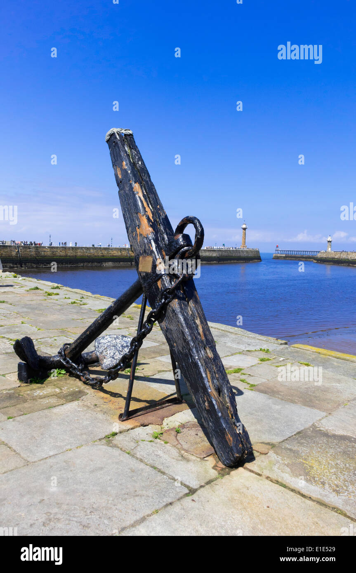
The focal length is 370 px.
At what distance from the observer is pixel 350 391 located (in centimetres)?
426

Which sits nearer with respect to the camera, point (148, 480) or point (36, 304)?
point (148, 480)

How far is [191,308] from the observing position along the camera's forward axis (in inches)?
103

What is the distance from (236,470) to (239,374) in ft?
7.31

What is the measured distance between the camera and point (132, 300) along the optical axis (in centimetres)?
348

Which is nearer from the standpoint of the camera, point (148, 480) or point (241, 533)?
point (241, 533)

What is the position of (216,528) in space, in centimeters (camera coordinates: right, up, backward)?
(21, -129, -197)

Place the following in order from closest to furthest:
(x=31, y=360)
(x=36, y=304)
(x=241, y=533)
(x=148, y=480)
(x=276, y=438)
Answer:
(x=241, y=533), (x=148, y=480), (x=276, y=438), (x=31, y=360), (x=36, y=304)

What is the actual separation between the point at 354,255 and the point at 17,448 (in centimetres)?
8689

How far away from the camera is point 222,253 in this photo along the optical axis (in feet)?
241

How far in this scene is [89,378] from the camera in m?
3.48

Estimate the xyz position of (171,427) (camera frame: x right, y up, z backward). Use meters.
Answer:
(-0.05, -1.22, -3.19)

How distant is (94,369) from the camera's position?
4656 millimetres

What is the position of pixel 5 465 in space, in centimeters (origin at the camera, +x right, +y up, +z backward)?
(-118, -122, -253)

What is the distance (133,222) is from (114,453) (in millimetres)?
1752

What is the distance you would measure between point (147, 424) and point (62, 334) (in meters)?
3.85

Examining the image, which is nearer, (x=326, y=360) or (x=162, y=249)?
(x=162, y=249)

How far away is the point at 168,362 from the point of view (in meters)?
5.15

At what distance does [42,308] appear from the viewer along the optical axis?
30.3 feet

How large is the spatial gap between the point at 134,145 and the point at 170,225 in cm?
74

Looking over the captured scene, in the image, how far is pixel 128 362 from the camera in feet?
9.86

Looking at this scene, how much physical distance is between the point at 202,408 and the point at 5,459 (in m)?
1.44

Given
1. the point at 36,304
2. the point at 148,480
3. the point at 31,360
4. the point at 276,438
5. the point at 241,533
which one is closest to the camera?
the point at 241,533
